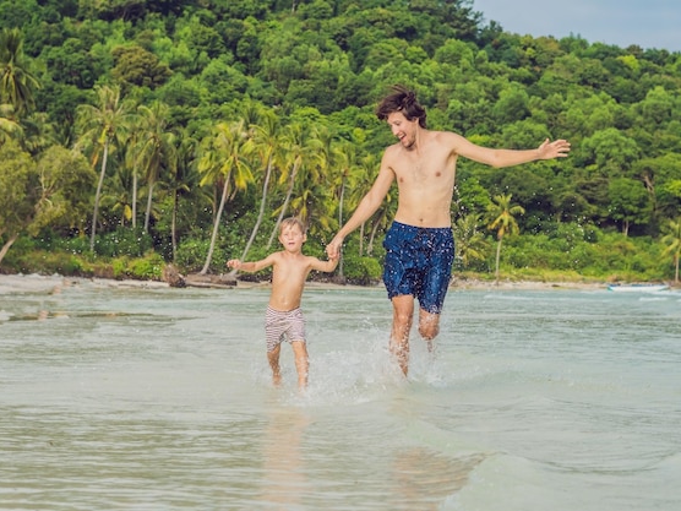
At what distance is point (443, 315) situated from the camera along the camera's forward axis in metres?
25.3

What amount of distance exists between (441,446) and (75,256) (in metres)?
46.7

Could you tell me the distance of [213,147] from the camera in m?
57.0

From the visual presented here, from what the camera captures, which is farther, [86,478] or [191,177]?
[191,177]

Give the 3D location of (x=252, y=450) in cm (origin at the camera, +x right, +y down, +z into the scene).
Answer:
(-46, 101, 613)

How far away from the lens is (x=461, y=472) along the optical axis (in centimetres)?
556

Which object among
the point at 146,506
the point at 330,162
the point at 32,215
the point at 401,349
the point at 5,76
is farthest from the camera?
the point at 330,162

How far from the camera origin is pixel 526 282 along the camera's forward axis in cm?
7526

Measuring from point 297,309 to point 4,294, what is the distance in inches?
926

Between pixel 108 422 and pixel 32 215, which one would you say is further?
pixel 32 215

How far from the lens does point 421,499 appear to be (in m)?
4.93

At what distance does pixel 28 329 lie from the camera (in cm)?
1589

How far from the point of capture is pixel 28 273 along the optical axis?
46112mm

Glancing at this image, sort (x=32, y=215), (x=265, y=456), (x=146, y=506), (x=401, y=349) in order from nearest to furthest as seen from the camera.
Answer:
(x=146, y=506), (x=265, y=456), (x=401, y=349), (x=32, y=215)

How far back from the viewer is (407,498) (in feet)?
16.3

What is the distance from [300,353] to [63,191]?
3353 cm

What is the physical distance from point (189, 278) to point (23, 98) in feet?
36.6

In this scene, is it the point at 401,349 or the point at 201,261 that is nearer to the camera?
the point at 401,349

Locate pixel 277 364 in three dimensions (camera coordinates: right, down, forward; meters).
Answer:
(-0.49, 0.85, 9.16)

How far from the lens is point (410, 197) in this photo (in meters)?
8.59

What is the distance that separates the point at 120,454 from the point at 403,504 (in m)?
1.73

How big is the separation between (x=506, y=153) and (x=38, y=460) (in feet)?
12.9

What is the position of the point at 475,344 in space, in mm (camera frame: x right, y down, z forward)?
(1805, 1192, 15689)
